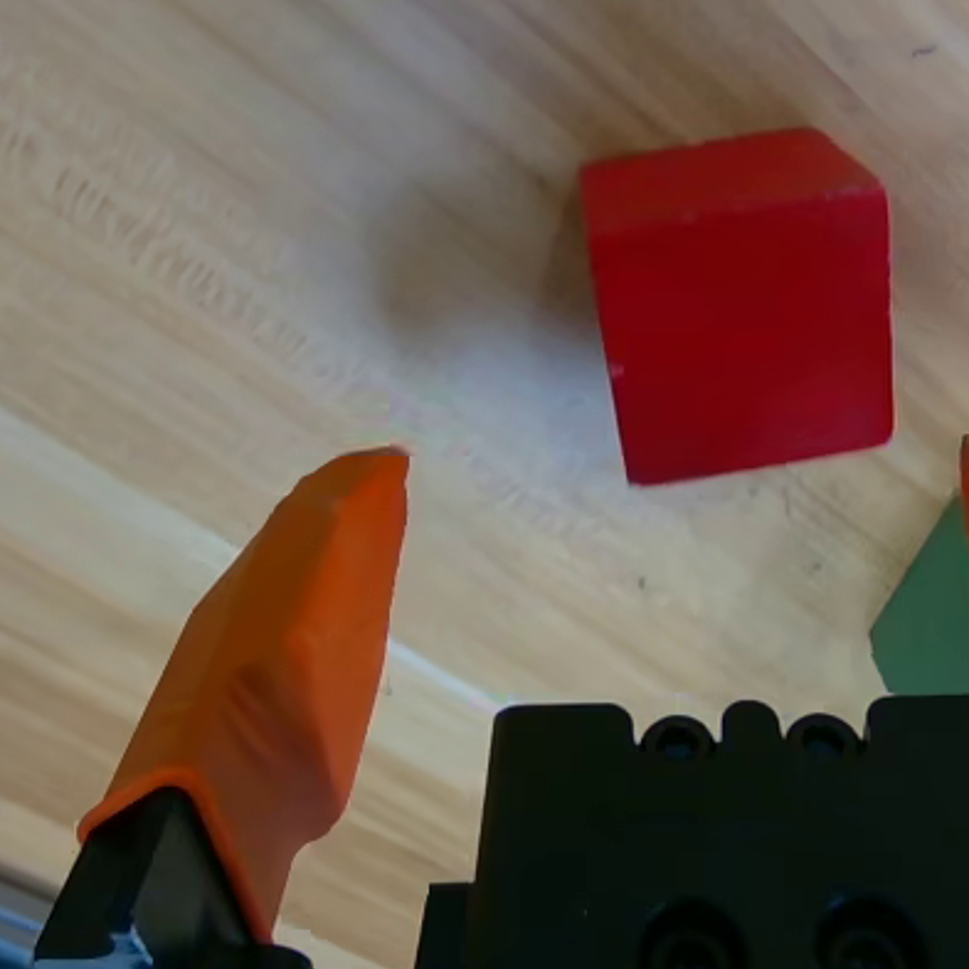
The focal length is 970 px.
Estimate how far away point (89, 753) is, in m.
0.212
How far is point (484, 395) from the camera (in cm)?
17.9
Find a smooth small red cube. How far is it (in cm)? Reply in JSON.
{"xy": [743, 302], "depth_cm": 12.9}
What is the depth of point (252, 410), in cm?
17.7
